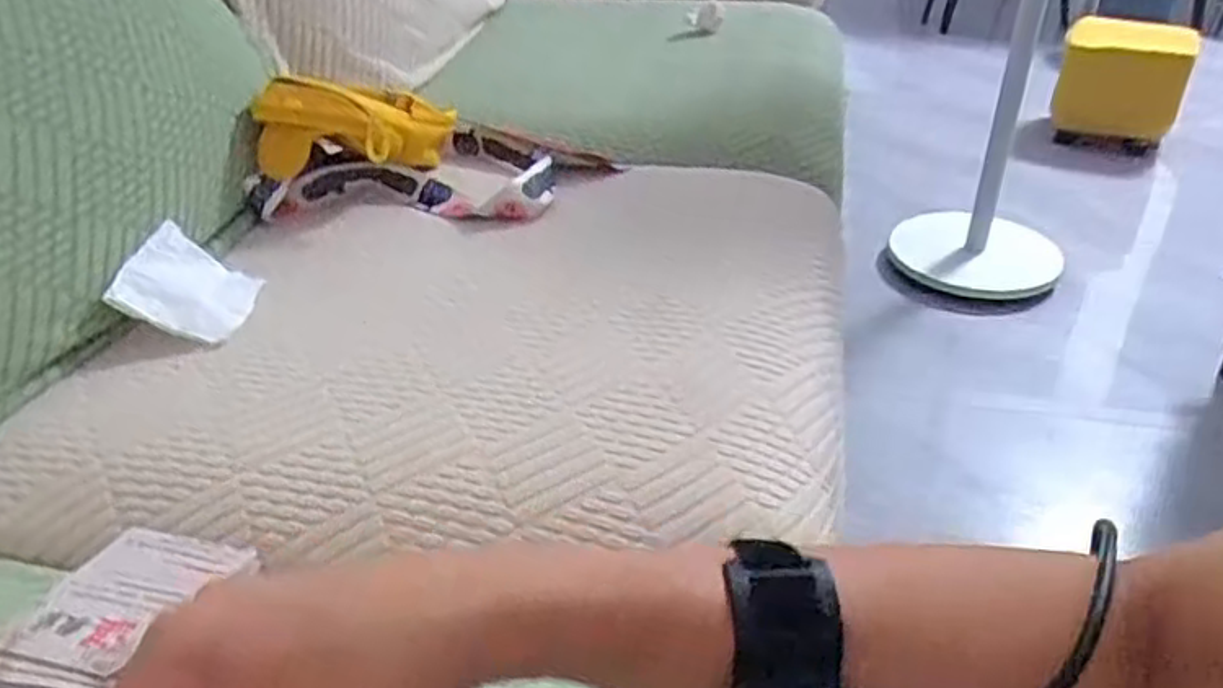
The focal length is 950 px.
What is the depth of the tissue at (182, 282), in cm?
68.6
